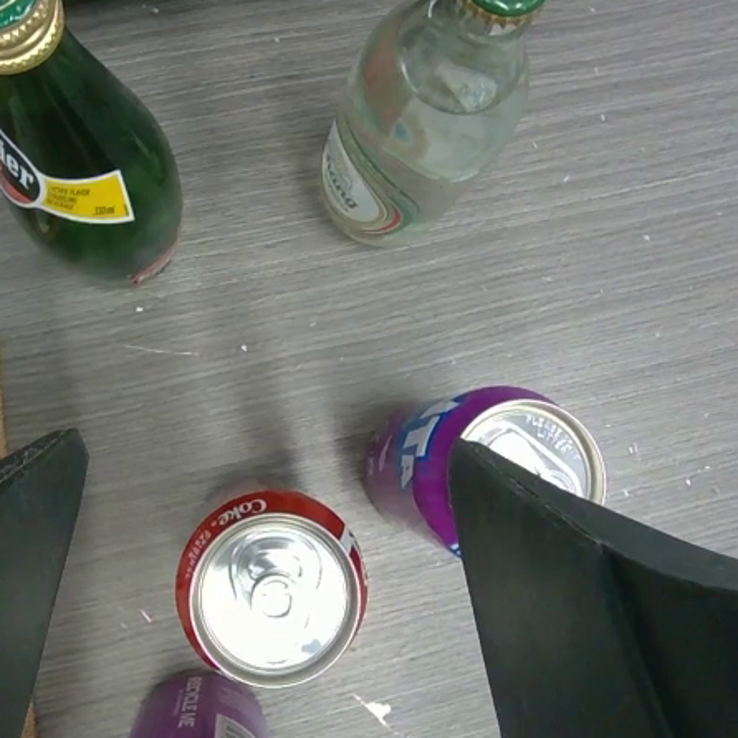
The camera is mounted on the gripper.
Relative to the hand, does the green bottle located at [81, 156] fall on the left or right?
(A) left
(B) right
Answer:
(A)
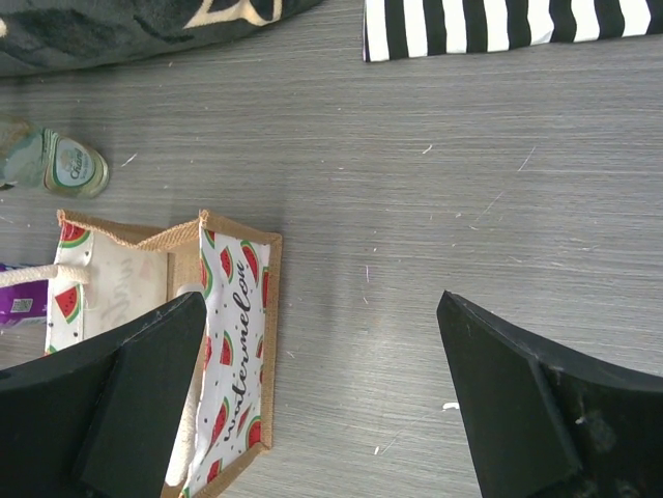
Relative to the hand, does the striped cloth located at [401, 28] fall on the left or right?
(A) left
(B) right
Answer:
(B)
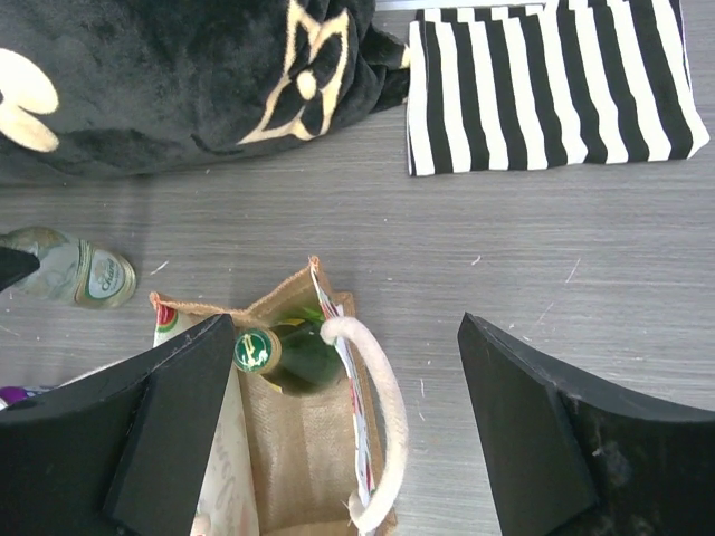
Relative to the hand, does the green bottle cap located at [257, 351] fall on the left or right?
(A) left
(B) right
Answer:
(A)
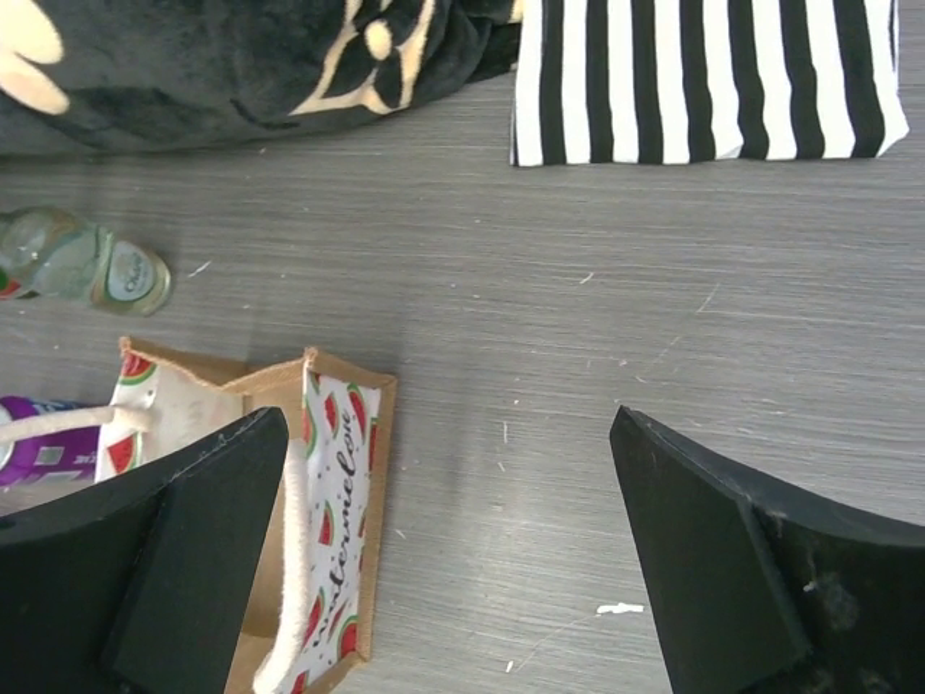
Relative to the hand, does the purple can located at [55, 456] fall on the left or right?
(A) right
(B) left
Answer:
(B)
